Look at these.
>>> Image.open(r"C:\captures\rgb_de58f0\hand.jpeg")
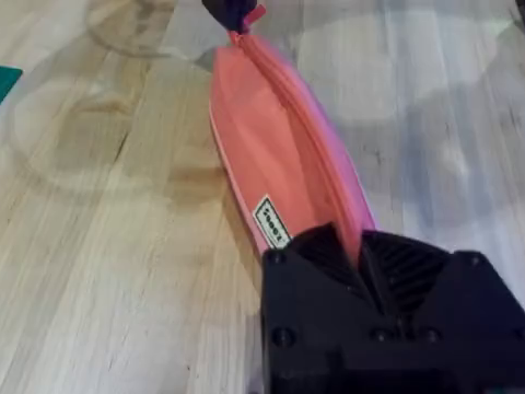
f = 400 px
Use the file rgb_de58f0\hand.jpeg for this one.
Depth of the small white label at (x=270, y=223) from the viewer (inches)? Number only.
8.6
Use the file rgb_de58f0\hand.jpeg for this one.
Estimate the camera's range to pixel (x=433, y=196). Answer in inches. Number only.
12.3
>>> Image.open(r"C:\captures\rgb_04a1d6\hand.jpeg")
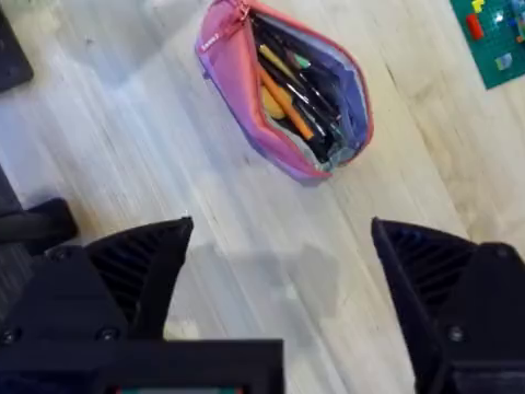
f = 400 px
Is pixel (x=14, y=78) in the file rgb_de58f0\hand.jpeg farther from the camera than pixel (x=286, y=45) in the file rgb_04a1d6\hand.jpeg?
No.
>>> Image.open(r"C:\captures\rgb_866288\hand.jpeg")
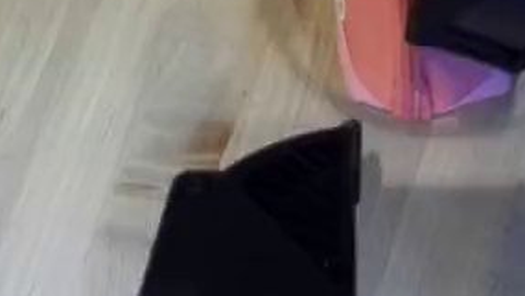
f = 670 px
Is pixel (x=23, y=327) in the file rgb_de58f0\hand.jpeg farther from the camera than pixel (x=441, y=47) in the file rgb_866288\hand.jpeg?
Yes.
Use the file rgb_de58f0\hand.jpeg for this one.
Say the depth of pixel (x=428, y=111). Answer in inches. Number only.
14.3
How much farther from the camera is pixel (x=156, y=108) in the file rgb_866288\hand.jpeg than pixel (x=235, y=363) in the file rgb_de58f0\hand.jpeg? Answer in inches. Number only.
4.0
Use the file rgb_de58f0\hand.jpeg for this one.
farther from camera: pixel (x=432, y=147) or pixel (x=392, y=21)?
pixel (x=392, y=21)
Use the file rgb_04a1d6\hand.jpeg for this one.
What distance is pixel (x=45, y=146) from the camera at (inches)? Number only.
17.3
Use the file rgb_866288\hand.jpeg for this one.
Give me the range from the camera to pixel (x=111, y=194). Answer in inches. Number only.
13.5
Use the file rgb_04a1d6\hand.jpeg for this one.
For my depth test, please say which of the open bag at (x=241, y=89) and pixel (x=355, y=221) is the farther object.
pixel (x=355, y=221)
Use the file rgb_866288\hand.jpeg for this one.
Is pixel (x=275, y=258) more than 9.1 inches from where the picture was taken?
No.
